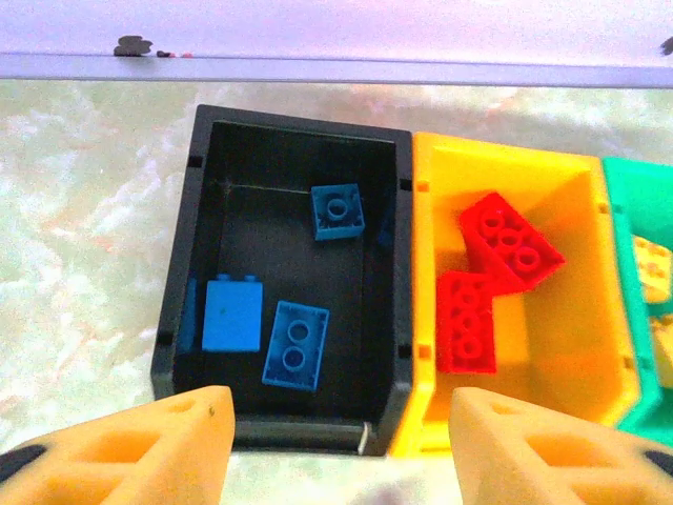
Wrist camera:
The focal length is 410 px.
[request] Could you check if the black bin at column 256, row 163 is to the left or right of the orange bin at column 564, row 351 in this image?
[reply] left
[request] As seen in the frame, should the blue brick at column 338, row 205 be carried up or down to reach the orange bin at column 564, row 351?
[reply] down
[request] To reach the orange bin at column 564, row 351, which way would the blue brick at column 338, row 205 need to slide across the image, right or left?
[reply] right
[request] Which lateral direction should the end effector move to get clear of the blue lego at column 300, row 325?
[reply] right
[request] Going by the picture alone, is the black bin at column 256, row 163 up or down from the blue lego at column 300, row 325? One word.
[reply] up
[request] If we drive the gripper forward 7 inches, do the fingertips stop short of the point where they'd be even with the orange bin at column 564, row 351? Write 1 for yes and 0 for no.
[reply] 0
